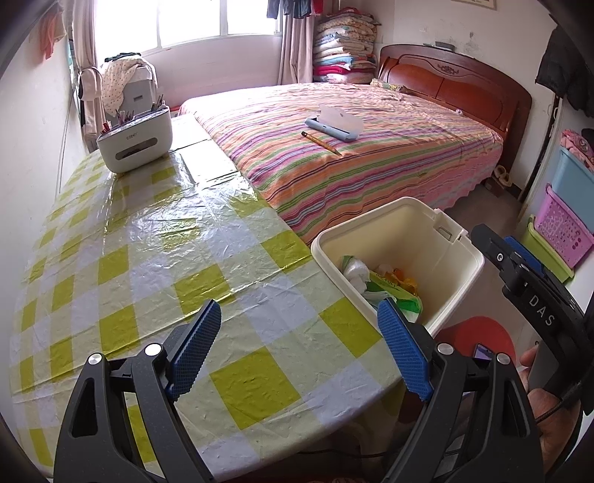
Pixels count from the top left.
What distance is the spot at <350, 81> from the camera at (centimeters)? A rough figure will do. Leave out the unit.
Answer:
203
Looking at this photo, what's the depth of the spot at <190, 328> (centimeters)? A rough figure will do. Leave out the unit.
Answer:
9
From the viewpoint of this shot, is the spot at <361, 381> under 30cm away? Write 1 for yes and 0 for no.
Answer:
1
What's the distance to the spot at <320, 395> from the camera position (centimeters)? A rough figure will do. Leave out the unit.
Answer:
15
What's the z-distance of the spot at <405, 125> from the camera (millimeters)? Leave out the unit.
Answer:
696
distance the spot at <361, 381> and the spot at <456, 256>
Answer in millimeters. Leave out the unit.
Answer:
256
